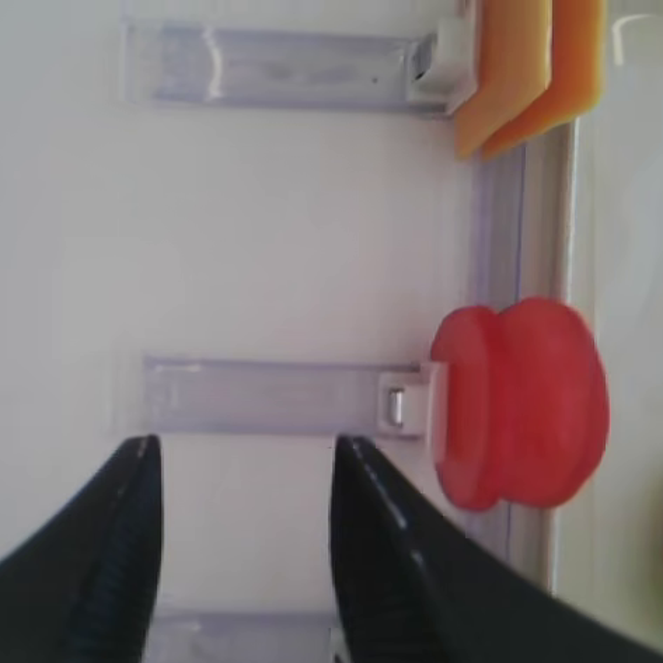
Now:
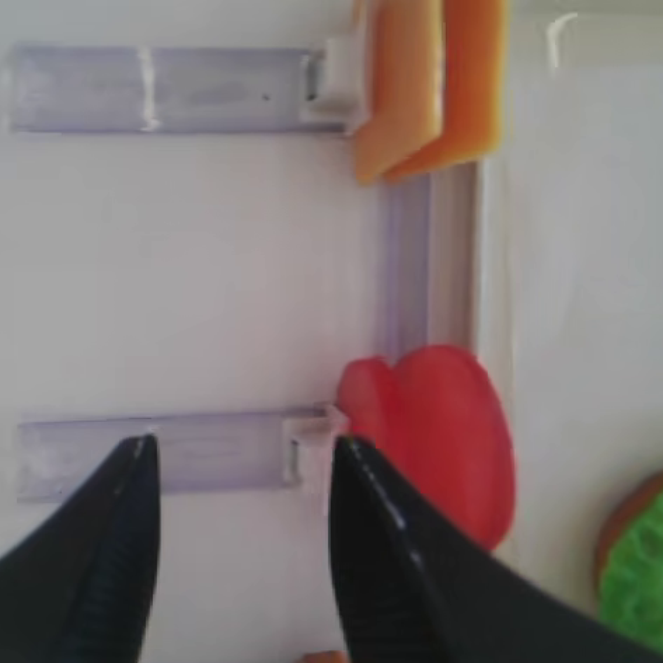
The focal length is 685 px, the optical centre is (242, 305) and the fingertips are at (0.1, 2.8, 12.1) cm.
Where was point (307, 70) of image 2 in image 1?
[415, 55]
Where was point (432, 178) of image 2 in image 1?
[527, 153]
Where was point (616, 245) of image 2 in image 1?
out of view
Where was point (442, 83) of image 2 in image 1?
[551, 39]
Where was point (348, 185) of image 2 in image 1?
[447, 161]
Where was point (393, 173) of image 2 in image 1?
[492, 143]
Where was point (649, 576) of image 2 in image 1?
out of view
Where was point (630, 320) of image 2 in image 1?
out of view
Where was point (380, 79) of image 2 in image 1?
[489, 52]
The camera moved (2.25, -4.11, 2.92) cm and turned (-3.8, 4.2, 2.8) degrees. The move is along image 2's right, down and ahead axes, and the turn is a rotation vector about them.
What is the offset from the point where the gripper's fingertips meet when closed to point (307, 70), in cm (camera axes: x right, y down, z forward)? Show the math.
Match in image 1: (415, 55)
Lens distortion: small
With the camera's turn undone = (415, 55) rotated by (3.8, -4.2, -2.8) degrees = (353, -1)
Shift in y = -1 - 70 = -71 px
Pixels from centre = -1 - 305 = -306 px
Depth = (focal length · move down - pixels from centre · move ahead) / shift = (685 · (-4.11) - (-306) · 2.92) / (-71) = (-2815.35 - (-893.52)) / (-71) = -1921.83 / (-71) = 27.1 cm
Right of the camera = (x - centre x) · depth / focal length = (307 - 242) · 27.1 / 685 = 2.6 cm
Down from the camera = (y - centre y) · depth / focal length = (70 - 305) · 27.1 / 685 = -9.3 cm
From the fingertips = (right, down, depth) - fingertips = (2.6, -9.3, 27.1) - (0.1, 2.8, 12.1) = (2.5, -12.1, 15.0) cm
If I closed now, would that point be between the fingertips? no
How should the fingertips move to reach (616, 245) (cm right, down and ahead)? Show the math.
Match in image 1: out of view, so can't triangulate
Depth by eye ≈ 30.0 cm
Right of the camera ≈ 16.2 cm
Down from the camera ≈ -2.6 cm
From the fingertips = (right, down, depth) - fingertips = (16.2, -2.6, 30.0) - (0.1, 2.8, 12.1) = (16.1, -5.4, 17.9) cm
If I closed now, would that point be between the fingertips? no
